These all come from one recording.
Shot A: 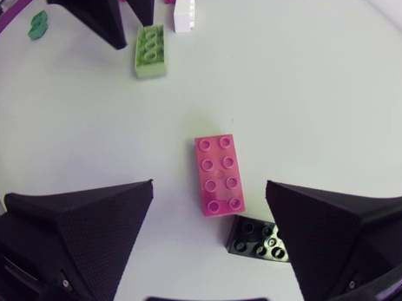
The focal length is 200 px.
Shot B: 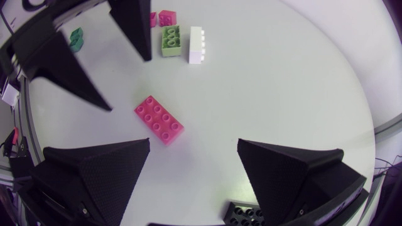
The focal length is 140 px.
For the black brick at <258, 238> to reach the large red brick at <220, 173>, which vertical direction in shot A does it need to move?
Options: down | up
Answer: up
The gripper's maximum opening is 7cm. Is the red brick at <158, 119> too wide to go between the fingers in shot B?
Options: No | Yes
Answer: No
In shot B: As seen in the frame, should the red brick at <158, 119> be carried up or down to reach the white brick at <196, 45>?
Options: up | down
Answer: up
